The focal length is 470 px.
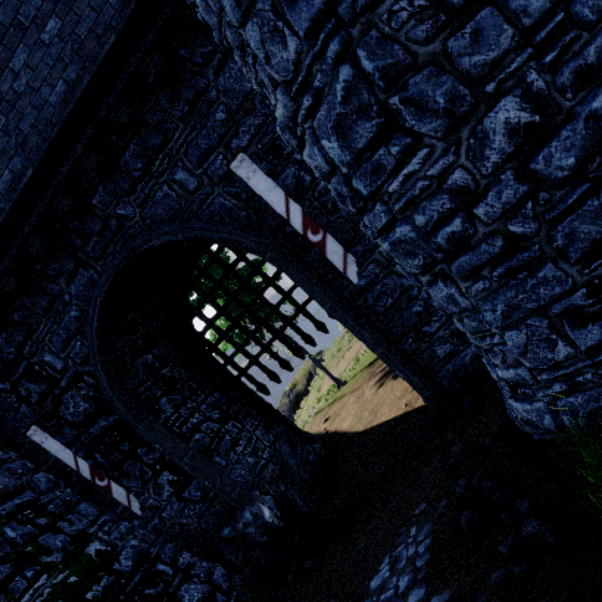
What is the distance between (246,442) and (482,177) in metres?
10.2

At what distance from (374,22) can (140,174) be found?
620 cm

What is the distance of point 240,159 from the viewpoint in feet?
26.9

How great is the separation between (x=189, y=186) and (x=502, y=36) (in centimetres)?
644

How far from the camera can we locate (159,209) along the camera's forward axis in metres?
9.61

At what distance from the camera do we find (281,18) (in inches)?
193

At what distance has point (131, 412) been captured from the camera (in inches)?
414

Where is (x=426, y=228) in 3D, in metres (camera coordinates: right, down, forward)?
(1.33, -0.73, 4.91)

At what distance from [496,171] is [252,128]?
561 centimetres

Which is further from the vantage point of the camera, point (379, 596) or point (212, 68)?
point (212, 68)

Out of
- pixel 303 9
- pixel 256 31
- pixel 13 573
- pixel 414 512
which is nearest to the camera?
pixel 303 9

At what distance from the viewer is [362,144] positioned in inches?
190

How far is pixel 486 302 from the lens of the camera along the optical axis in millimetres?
5004

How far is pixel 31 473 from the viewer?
9.93 metres

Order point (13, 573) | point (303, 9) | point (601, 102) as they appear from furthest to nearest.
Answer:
point (13, 573) → point (303, 9) → point (601, 102)

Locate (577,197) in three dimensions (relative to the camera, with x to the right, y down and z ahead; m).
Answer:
(2.54, -0.93, 4.14)

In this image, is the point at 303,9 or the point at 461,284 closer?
the point at 303,9

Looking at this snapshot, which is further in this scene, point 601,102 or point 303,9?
point 303,9

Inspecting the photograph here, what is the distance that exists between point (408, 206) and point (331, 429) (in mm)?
12612

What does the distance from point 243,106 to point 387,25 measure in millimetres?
4930

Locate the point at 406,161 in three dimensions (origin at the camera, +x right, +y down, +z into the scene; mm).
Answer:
(1078, -1350, 4742)

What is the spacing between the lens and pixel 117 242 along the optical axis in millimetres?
9905

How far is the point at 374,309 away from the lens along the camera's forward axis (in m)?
9.26
